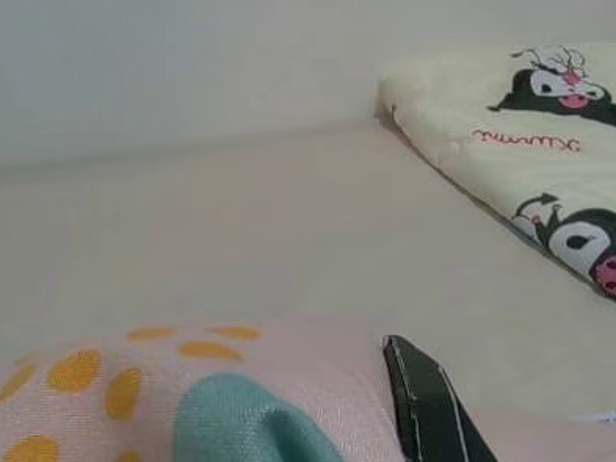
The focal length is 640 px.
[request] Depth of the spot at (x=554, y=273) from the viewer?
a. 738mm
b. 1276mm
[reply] a. 738mm
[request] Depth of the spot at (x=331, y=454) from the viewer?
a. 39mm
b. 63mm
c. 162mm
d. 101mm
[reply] b. 63mm
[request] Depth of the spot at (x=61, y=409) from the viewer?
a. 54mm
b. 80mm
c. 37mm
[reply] b. 80mm
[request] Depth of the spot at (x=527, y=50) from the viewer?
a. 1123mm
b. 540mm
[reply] a. 1123mm
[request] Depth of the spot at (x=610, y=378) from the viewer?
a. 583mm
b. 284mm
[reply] a. 583mm
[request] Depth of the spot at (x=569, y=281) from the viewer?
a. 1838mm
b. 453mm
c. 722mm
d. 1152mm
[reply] c. 722mm
